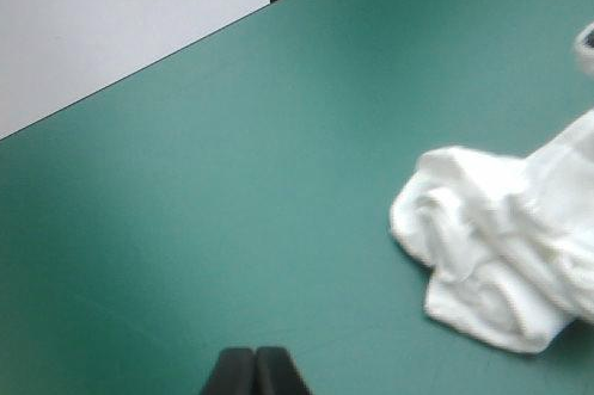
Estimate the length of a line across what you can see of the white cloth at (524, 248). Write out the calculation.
Actual size ≈ 15.4 cm
Edge pixels: (501, 156), (549, 343)
Size in the image = √((549 − 501)² + (343 − 156)²) = 193 px
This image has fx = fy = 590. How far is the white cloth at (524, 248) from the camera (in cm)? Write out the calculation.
Distance from the camera = focal length × actual size ÷ size in the image = 590 × 15.4 ÷ 193 = 47.1 cm
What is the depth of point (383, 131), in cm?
55.8
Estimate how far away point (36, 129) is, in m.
0.63
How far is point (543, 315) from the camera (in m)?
0.45
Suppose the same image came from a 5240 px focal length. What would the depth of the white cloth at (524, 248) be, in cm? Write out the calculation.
Distance from the camera = focal length × actual size ÷ size in the image = 5240 × 15.4 ÷ 193 = 418.1 cm
